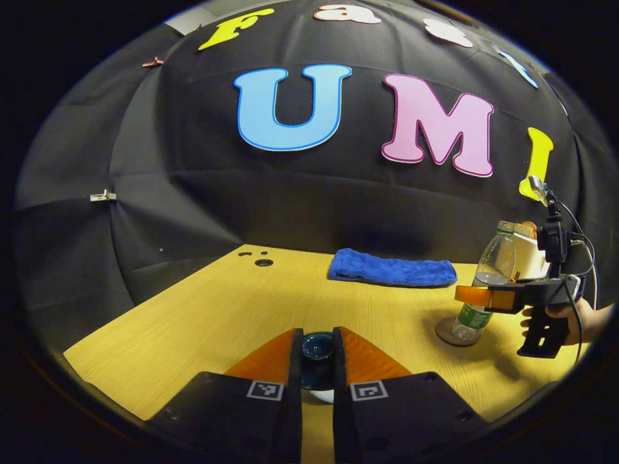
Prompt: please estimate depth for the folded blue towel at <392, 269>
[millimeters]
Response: 526 millimeters

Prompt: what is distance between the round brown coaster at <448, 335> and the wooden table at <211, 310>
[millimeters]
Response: 446 millimeters

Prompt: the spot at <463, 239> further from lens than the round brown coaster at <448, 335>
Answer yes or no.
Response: yes

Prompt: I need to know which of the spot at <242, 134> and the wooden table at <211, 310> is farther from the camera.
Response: the spot at <242, 134>

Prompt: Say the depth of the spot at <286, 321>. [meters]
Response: 0.338 meters

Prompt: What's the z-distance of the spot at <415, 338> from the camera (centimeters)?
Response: 27.0 centimeters

